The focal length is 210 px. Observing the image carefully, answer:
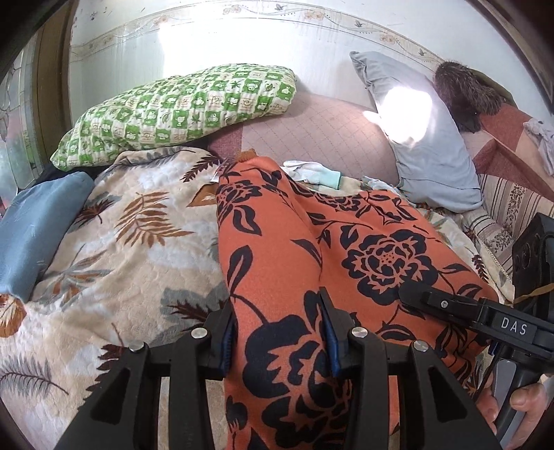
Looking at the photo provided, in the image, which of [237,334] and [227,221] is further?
[227,221]

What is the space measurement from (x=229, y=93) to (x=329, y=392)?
50.8 centimetres

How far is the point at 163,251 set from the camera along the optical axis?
28.6 centimetres

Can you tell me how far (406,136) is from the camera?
42.9cm

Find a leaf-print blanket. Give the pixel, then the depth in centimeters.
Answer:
(114,243), 27.1 centimeters

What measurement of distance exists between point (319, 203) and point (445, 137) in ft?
1.86

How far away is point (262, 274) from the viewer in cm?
10.2

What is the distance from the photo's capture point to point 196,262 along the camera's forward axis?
28.5 centimetres

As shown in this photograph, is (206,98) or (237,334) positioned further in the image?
(206,98)

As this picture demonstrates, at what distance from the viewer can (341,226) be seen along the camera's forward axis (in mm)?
196

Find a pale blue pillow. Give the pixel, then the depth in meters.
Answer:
(429, 145), 0.409 meters

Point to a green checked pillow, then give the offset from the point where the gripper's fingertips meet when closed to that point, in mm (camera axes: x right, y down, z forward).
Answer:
[179,107], offset (-212, -324, 239)

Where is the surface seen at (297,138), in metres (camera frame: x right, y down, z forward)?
(0.055, -0.254, 0.499)

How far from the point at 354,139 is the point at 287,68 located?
13.82 inches

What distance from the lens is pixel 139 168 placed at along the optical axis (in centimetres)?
42.3

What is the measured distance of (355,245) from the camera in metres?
0.18

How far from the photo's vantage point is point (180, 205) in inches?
14.46

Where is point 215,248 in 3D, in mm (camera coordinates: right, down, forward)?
(-91, 15, 310)

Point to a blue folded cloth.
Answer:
(37, 225)

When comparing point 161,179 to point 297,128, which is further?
point 297,128

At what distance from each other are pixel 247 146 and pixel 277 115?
0.11m
